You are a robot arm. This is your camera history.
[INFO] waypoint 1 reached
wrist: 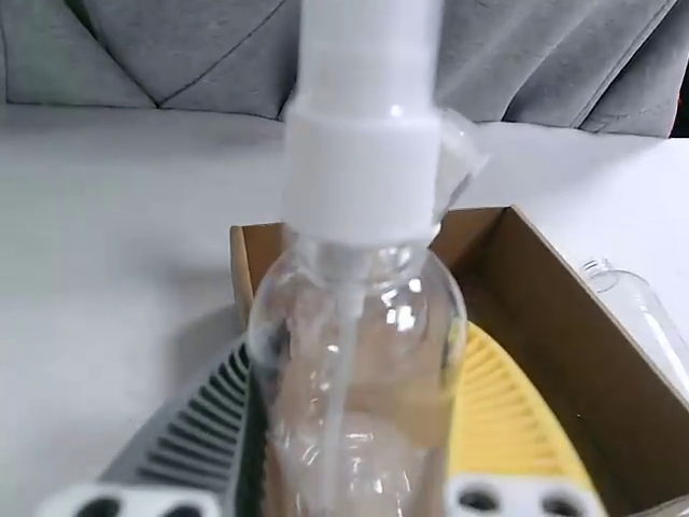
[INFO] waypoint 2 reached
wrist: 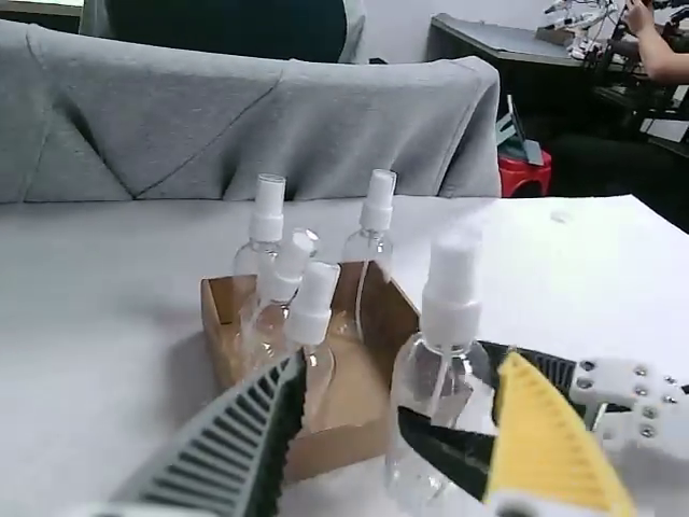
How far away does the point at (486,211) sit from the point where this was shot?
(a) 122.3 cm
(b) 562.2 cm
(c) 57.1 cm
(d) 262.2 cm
(c)
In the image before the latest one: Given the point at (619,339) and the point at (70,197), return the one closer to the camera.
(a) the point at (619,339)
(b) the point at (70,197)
(a)
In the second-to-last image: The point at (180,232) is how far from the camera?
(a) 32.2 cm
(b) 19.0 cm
(a)
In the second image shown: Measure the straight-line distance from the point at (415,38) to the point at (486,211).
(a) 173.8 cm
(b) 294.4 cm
(a)
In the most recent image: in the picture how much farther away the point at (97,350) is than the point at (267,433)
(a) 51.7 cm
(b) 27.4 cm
(b)
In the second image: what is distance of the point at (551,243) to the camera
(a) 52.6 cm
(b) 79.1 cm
(a)
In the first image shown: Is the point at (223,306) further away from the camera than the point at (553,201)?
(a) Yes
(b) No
(b)
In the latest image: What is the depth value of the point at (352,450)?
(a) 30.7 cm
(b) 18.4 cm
(a)
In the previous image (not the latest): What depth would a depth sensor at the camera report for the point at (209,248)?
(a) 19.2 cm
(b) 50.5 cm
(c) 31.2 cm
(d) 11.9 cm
(c)
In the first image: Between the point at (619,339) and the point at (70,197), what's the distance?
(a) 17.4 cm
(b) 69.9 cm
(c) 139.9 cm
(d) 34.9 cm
(d)
